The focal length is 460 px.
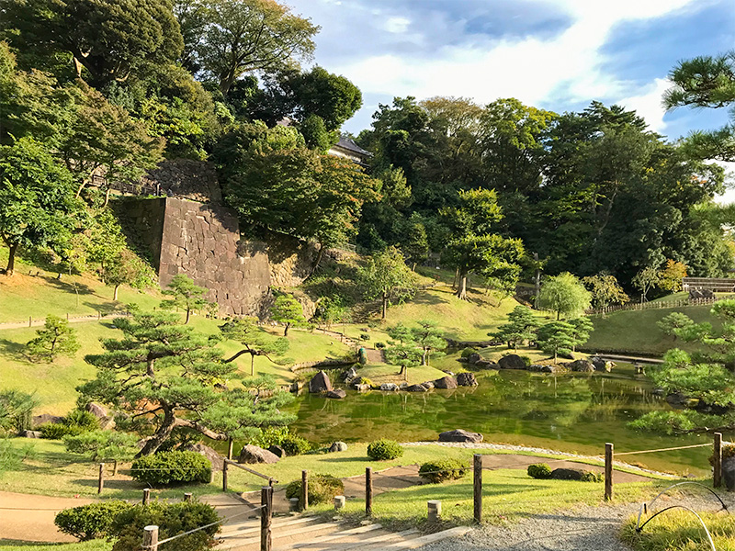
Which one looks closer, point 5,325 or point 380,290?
point 5,325

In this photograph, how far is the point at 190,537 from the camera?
5.78 meters

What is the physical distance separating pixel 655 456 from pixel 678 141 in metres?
10.5

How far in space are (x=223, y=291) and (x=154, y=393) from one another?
21206 mm

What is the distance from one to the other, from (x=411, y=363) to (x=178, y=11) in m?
37.3

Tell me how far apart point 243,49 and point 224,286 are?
80.4 feet

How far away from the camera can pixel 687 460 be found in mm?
14086

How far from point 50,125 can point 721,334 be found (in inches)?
1108

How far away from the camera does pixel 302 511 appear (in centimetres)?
829

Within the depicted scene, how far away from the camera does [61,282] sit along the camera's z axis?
75.1 ft

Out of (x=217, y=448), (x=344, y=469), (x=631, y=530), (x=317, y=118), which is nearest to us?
(x=631, y=530)

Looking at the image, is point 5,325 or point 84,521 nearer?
point 84,521

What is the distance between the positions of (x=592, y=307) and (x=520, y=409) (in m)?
25.9

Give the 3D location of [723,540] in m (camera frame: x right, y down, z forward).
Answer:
(4.21, 3.14, 5.42)

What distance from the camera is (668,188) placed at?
136 ft

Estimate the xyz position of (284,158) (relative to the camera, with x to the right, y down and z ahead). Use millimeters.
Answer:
(-5881, -8286, 32406)

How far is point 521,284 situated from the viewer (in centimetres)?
4750

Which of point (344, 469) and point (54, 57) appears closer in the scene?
point (344, 469)

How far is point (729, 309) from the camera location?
9.97 meters

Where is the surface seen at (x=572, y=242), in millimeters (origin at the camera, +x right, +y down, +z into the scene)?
(21149, -3359, 47188)

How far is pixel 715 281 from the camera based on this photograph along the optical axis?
40406 millimetres

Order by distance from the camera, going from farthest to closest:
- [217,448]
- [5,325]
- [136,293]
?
1. [136,293]
2. [5,325]
3. [217,448]

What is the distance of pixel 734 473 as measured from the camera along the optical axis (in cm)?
844
